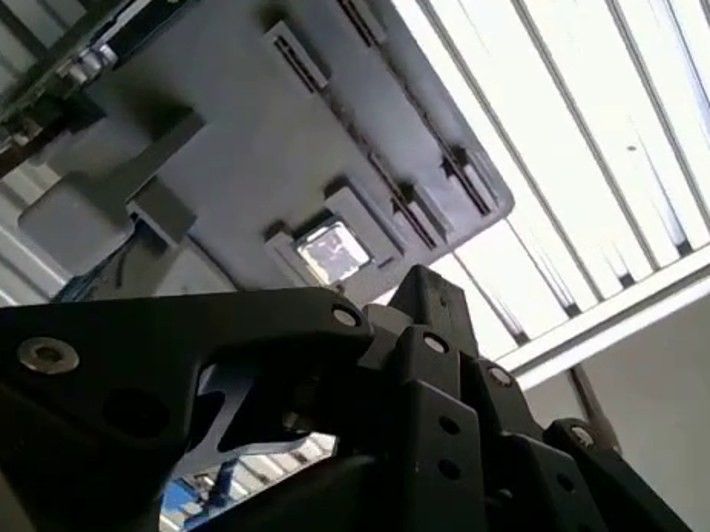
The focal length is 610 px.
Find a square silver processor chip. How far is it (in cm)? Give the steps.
Pixel: (331, 250)
Edges: (315, 231), (350, 275)
Apparent span = sqrt((350 - 315)^2 + (275 - 231)^2) = 56 px
Real span: about 3.4 cm
Distance from the camera = focal length * real span / apparent span = 610 * 3.4 / 56 = 37.0 cm
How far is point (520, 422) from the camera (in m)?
0.113
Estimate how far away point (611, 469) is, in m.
0.107
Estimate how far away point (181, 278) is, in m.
0.334
